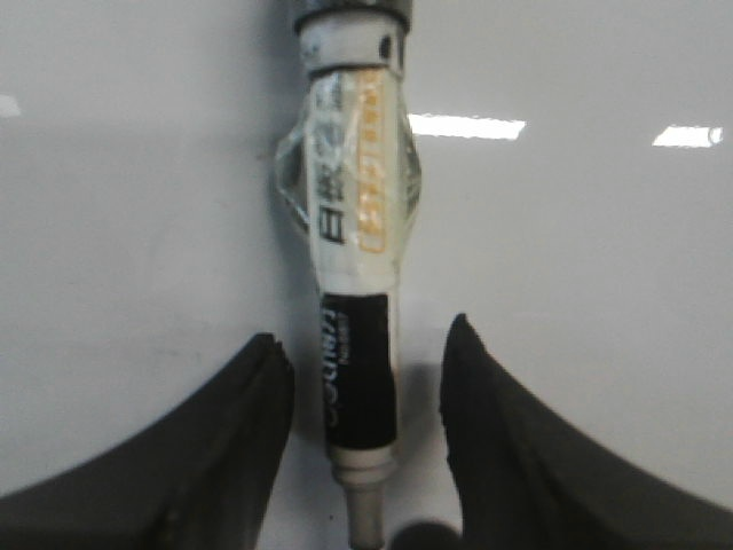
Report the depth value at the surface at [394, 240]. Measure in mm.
105 millimetres.
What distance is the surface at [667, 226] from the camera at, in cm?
13.3 centimetres.
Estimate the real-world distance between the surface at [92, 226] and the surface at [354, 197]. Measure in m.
0.058 metres.
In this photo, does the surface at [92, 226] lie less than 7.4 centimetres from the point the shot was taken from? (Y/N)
N.
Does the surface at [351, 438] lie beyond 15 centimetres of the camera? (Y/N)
N.
